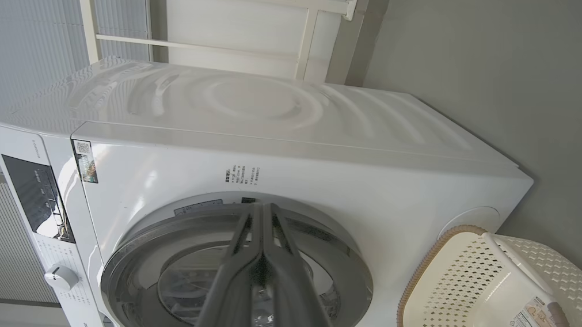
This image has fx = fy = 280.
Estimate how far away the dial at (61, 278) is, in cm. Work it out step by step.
Physical size ≈ 5.5 cm
Edges: (50, 268), (71, 288)
Size in the image = √((71 - 50)² + (288 - 268)²) = 29 px
Distance from the camera = focal length × physical size / size in the image = 280 × 5.5 / 29 = 53.1 cm
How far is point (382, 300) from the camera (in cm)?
57.7
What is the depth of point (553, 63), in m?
0.420
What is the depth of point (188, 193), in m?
0.418
